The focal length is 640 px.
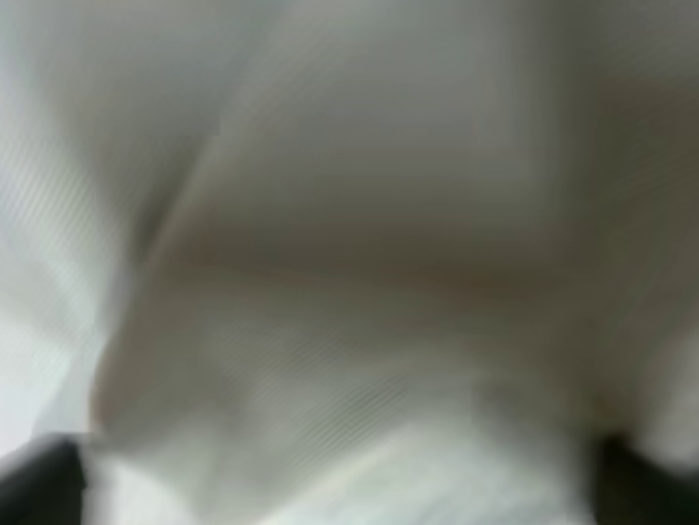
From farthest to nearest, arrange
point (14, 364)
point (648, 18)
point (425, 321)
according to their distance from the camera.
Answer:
point (14, 364), point (425, 321), point (648, 18)

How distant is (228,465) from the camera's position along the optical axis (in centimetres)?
11.9

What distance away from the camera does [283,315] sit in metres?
0.092

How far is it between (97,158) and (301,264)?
30 mm

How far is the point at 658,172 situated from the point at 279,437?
0.243 feet

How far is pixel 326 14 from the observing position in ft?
0.209

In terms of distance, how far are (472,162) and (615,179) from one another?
0.016 metres

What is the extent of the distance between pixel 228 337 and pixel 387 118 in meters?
0.044

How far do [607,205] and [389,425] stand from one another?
52mm

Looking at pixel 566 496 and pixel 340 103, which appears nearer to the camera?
pixel 340 103

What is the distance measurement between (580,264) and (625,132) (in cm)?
1.8

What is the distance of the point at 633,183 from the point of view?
7.0 centimetres

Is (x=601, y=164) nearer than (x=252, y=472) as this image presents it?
Yes

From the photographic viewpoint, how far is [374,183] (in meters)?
0.076

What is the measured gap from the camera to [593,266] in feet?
0.254

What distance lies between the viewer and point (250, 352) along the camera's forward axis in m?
0.098

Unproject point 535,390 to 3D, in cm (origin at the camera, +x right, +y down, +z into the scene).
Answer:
(2.7, 1.8, 9.4)

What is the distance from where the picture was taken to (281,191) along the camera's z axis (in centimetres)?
7.9

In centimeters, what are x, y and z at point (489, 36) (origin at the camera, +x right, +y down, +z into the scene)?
(1.4, -2.2, 6.2)

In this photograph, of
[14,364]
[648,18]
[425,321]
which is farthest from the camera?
[14,364]

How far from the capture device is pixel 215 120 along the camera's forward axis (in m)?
0.074

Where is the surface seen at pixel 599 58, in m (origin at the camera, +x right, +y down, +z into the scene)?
(0.024, -0.020, 0.061)
